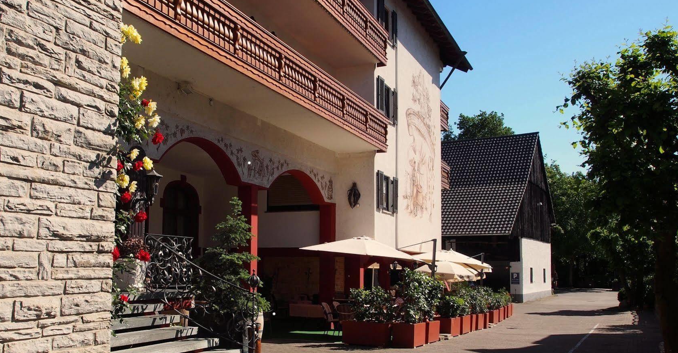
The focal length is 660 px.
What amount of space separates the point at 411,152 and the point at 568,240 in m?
39.8

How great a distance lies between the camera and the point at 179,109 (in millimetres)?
11802

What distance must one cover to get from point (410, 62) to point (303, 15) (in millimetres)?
7908

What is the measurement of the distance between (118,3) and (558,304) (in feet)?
106

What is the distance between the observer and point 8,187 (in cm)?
531

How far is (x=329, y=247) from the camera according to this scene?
51.6ft

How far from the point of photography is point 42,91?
566cm

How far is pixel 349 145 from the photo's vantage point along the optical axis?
18182mm

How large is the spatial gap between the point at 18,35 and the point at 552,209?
46.6 metres

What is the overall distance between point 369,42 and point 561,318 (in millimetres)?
13526

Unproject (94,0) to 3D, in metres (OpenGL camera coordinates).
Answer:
(-2.34, 1.68, -6.27)

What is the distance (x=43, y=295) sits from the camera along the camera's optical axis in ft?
18.3

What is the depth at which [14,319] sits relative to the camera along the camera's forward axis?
17.4 feet

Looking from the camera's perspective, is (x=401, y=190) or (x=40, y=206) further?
(x=401, y=190)

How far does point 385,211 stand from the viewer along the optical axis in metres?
20.0

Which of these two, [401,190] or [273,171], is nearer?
[273,171]

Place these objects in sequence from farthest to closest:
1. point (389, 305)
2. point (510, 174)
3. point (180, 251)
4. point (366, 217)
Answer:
point (510, 174), point (366, 217), point (389, 305), point (180, 251)

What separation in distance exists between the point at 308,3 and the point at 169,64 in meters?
5.85

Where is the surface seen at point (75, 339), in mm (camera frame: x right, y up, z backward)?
(-2355, -1459, -5828)

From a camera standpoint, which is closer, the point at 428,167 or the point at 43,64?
the point at 43,64

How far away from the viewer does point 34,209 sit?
5532mm

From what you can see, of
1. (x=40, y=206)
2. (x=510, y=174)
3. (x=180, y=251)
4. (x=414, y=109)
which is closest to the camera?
(x=40, y=206)

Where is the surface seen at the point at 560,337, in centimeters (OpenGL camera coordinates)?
(587, -427, -1774)
